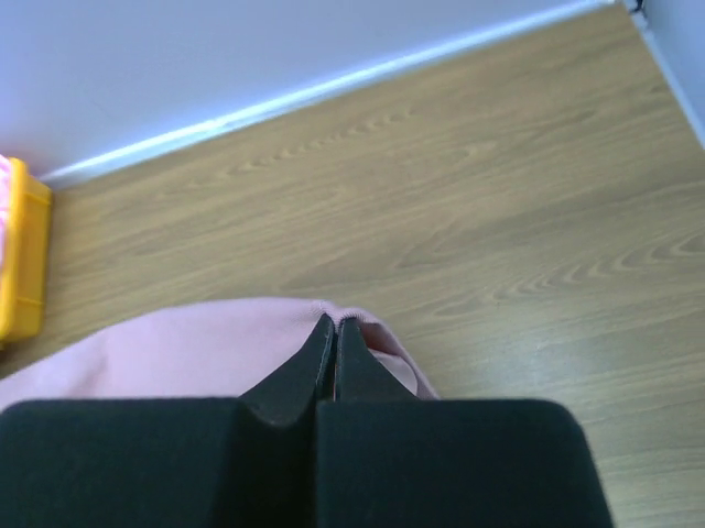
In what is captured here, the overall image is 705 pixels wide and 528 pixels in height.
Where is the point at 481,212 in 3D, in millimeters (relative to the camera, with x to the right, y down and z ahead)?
(130, -55, 444)

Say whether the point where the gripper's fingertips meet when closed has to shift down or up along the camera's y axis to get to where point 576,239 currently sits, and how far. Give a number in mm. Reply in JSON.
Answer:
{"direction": "up", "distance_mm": 46}

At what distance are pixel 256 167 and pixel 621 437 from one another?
1.548 ft

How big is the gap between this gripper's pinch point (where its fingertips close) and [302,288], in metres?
0.33

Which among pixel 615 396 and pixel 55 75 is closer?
pixel 615 396

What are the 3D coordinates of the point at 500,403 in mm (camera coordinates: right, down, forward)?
(12, 11, 34)

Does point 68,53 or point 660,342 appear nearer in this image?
point 660,342

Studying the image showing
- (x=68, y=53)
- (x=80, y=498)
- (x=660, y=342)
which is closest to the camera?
(x=80, y=498)

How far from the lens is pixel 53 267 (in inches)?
22.65

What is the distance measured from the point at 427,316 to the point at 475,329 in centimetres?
4.7

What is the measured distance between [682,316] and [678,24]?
1.065ft

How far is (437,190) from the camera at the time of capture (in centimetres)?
46.5

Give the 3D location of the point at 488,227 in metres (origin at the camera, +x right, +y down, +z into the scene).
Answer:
(0.135, -0.040, 0.438)

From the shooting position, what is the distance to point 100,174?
2.001ft

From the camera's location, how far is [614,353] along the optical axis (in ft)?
1.22

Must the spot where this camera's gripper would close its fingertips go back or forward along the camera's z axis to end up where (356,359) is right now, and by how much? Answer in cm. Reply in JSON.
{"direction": "back", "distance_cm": 4.7}

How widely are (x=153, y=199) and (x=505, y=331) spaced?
1.517ft

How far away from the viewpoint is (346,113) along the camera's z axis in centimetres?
53.0

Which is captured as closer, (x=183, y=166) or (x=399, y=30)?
(x=399, y=30)

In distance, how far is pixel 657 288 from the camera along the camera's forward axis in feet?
1.25

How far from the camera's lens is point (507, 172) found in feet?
1.48

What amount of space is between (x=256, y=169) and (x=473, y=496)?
54.2 centimetres

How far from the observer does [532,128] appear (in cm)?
46.0

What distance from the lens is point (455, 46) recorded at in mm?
521

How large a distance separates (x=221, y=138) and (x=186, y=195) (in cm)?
9.0

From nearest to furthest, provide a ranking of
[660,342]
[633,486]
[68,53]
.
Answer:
[633,486] < [660,342] < [68,53]

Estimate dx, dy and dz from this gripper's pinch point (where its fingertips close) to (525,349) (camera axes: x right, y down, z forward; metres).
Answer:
(0.161, 0.056, 0.244)
